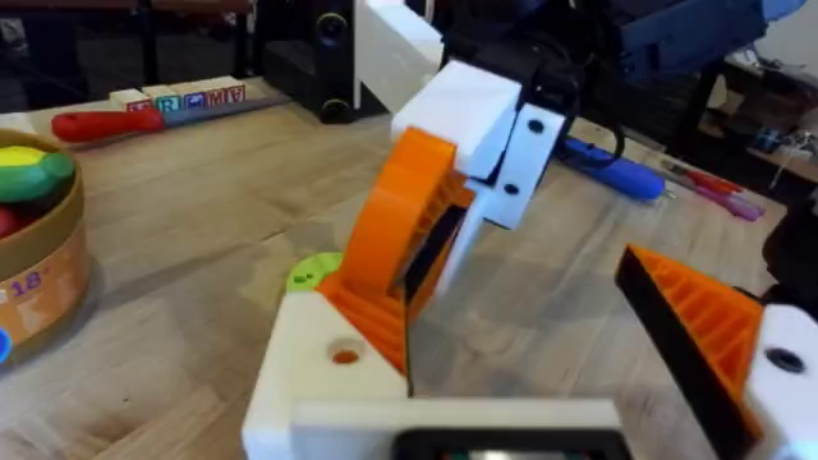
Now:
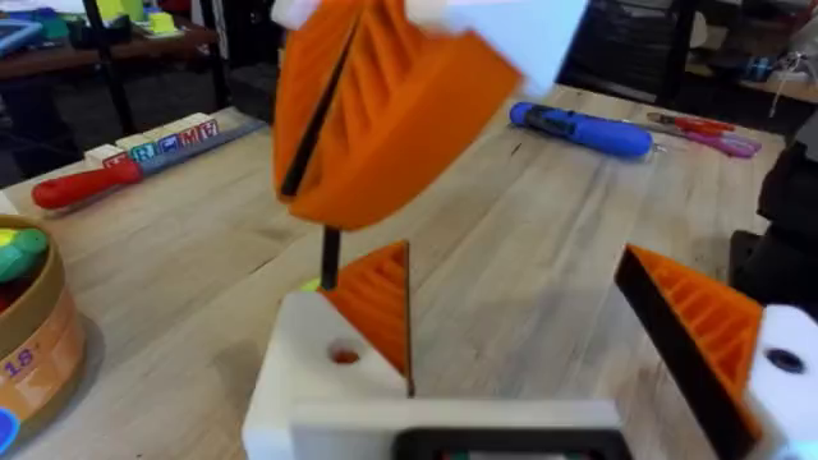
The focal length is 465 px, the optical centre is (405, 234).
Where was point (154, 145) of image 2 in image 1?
[179, 98]
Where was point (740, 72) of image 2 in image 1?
[750, 139]
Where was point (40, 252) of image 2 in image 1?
[65, 178]
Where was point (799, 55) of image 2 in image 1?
[807, 134]
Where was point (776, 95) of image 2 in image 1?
[780, 168]
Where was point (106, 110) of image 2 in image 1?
[122, 60]
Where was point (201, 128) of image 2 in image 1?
[228, 91]
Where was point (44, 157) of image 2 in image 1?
[53, 94]
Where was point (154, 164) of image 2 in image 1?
[176, 117]
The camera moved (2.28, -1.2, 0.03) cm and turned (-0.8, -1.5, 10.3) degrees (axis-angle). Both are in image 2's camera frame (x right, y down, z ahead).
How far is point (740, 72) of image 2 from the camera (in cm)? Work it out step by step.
Same point in image 1: (750, 139)
Lens distortion: small
With the camera's turn undone = (750, 139) rotated by (0.8, 1.5, -10.3) degrees = (747, 68)
Shift in x = 747 - 740 = 7 px, too small to triangulate
Depth by eye: about 160.7 cm
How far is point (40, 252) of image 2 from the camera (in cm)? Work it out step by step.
Same point in image 1: (65, 178)
Lens distortion: small
With the camera's turn undone = (65, 178) rotated by (0.8, 1.5, -10.3) degrees = (78, 232)
Shift in x = 78 - 40 = 38 px
Pixels from centre = 78 - 405 = -327 px
Depth = (focal length * move right - pixels from centre * move ahead) / shift = (465 * 2.28 - (-327) * 0.03) / 38 = (1060.2 - (-9.81)) / 38 = 1070.01 / 38 = 28.2 cm
